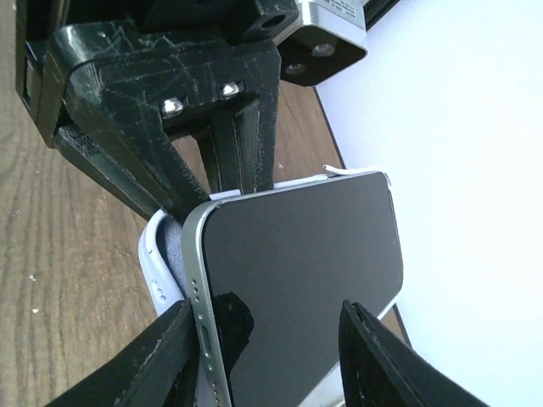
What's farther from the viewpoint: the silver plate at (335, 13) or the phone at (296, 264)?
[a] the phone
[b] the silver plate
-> b
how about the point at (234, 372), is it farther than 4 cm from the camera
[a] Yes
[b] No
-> a
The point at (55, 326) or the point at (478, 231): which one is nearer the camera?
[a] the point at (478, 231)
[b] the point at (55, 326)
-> b
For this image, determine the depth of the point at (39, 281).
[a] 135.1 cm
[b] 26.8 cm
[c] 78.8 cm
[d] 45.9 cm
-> b
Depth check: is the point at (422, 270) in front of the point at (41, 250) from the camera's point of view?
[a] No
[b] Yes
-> a
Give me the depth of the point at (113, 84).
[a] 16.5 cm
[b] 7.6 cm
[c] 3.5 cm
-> b
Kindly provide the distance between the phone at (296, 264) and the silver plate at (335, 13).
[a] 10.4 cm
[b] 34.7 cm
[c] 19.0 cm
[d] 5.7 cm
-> a
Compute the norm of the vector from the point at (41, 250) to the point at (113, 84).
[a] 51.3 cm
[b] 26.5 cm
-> b
